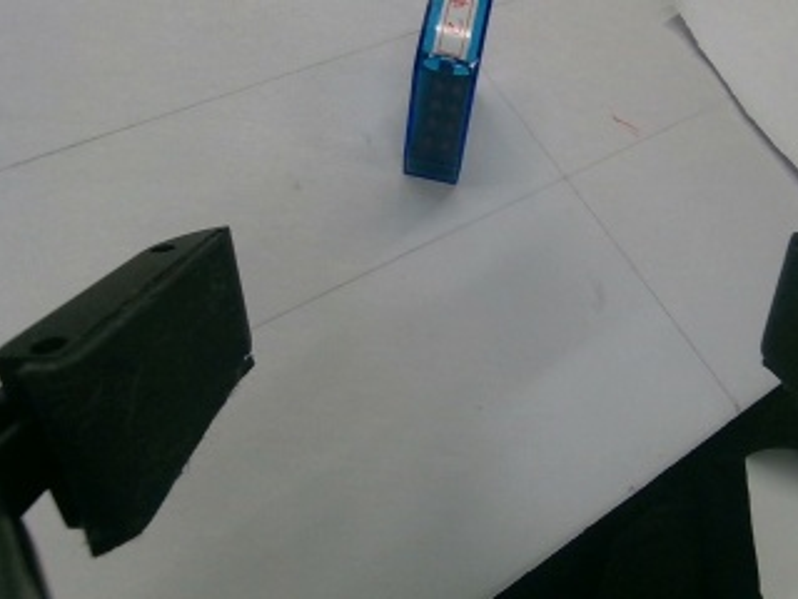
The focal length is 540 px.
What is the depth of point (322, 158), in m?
0.200
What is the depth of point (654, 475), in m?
0.172
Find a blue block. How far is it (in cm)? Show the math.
Location: (445, 96)
Edge pixels: (413, 81), (472, 92)
Size in pixels = √((472 − 413)² + (92 − 81)²) = 60 px
Actual size ≈ 1.8 cm
Depth = focal length × actual size / size in pixels = 540 × 1.8 / 60 = 16.2 cm
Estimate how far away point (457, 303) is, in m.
0.185
